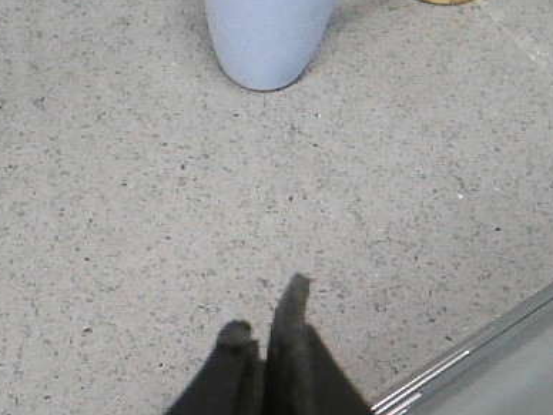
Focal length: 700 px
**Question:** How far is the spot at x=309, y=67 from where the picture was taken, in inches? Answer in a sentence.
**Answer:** The spot at x=309, y=67 sits 16.9 in from the camera.

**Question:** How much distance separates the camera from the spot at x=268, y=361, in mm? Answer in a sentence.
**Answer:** Measured from the camera, the spot at x=268, y=361 is 120 mm away.

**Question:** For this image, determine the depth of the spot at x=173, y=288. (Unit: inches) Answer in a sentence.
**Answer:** Along the camera's viewing axis, the spot at x=173, y=288 is 13.8 in out.

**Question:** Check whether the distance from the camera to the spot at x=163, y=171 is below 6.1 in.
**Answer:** no

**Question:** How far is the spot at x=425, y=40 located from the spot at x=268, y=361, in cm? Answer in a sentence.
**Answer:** The direct distance between the spot at x=425, y=40 and the spot at x=268, y=361 works out to 36.8 cm.

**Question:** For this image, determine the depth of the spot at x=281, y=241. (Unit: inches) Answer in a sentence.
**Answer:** The distance between the lens and the spot at x=281, y=241 is 14.5 in.

